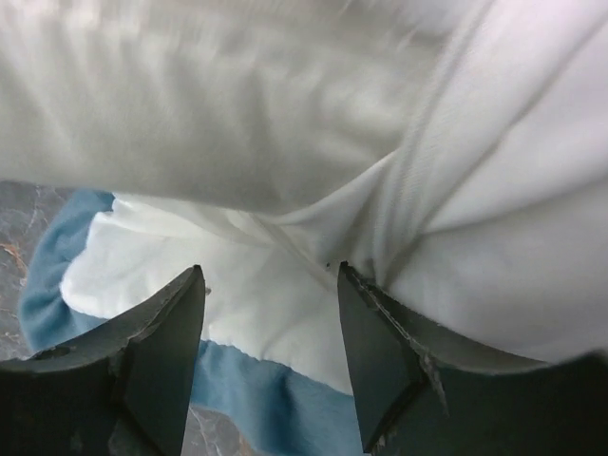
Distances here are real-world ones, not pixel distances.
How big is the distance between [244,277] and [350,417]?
0.080 metres

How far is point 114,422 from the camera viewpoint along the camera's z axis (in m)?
0.065

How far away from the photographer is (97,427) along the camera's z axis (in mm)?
60

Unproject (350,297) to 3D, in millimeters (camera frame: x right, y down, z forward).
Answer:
(14, 22, 129)

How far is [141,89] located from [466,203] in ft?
0.296

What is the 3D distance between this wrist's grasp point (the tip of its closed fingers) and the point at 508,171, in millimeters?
83

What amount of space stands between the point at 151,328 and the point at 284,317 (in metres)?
0.108

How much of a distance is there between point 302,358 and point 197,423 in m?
0.079

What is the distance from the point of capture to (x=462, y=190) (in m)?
0.112

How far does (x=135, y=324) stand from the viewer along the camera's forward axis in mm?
89

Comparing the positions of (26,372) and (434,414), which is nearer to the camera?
(26,372)

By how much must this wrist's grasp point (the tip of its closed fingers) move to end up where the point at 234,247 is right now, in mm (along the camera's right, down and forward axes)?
(-23, -8, 56)

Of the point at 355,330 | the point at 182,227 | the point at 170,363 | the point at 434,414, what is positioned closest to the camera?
the point at 434,414

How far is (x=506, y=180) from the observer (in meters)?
0.107

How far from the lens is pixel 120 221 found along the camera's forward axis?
0.716 ft

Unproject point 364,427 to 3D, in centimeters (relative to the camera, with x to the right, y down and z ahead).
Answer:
(1.6, 5.4, 11.2)

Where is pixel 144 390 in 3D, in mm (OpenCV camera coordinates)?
(-32, 33, 80)

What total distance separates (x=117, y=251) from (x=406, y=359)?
0.185m

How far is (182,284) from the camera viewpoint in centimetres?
12.0

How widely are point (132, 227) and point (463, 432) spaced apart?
19.8 centimetres

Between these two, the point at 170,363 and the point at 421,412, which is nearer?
the point at 421,412

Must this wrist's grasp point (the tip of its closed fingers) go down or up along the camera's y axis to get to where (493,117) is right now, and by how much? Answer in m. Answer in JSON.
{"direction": "up", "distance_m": 0.044}

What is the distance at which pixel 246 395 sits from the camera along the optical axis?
0.614 feet

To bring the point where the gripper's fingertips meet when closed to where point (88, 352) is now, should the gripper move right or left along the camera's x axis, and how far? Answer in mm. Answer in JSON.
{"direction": "left", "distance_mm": 26}

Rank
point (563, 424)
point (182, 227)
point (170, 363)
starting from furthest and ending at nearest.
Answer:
point (182, 227), point (170, 363), point (563, 424)

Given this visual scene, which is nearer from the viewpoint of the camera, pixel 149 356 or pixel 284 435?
pixel 149 356

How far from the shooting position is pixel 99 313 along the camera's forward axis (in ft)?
0.674
